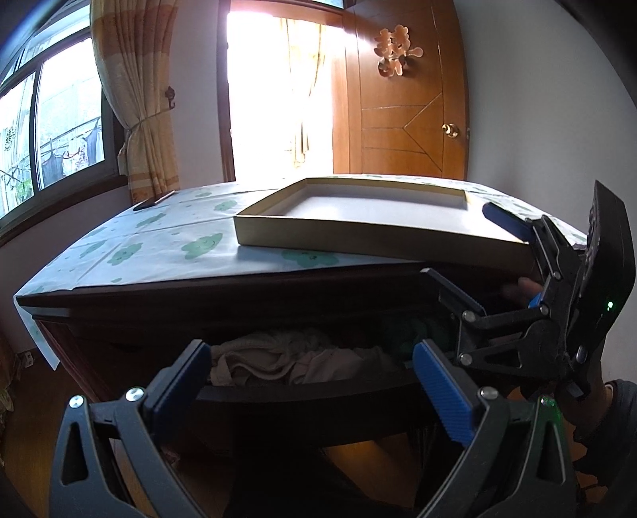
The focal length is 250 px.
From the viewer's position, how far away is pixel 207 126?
936 millimetres

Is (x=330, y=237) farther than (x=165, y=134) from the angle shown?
No

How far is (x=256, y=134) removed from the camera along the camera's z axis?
7.753 feet

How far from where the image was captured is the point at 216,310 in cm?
18.8

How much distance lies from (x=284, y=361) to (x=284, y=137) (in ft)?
9.392

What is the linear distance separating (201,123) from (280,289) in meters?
1.138

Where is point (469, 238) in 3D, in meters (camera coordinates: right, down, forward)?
(0.134, -0.028, 0.174)

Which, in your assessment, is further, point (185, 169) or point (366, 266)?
point (185, 169)

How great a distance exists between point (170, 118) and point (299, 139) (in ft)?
6.761

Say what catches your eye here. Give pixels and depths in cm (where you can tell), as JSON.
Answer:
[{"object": "darker green cloth", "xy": [414, 331], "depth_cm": 20.4}, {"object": "open wooden door", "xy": [406, 104], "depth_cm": 89.7}, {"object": "dark wooden drawer", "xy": [302, 395]}, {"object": "shallow gold-sided cardboard box", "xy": [358, 223], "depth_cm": 18.8}]

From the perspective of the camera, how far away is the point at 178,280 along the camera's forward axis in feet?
0.587

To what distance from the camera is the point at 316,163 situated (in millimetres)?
2831

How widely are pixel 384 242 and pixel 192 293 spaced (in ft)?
0.528

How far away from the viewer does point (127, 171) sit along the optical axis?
75.6 centimetres

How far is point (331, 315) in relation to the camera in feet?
0.658

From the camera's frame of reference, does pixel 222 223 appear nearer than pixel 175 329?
No

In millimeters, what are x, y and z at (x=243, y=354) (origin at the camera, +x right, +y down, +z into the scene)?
(-61, 74, 205)

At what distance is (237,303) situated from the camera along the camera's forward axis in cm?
18.6
